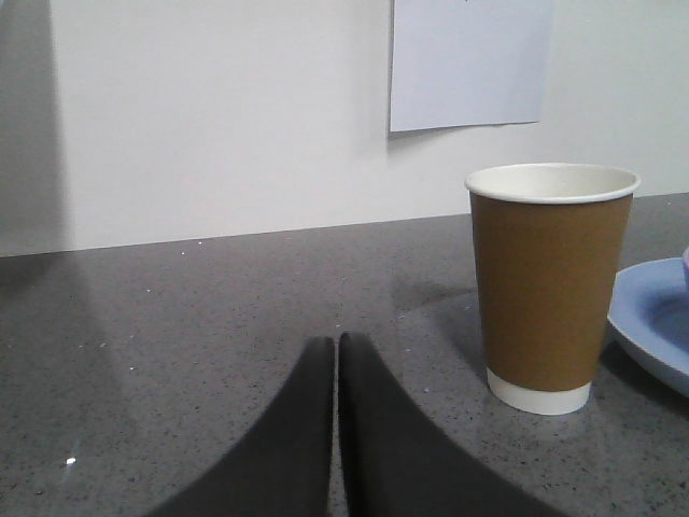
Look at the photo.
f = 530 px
Check whether the distance from the camera to point x=347, y=192 exceeds 1.2m.
A. Yes B. No
Answer: B
Camera distance of point x=514, y=488?
A. 0.063m B. 0.114m
Answer: A
Depth estimate for point x=531, y=343, please.
A. 0.290m B. 0.575m C. 0.146m
Answer: A
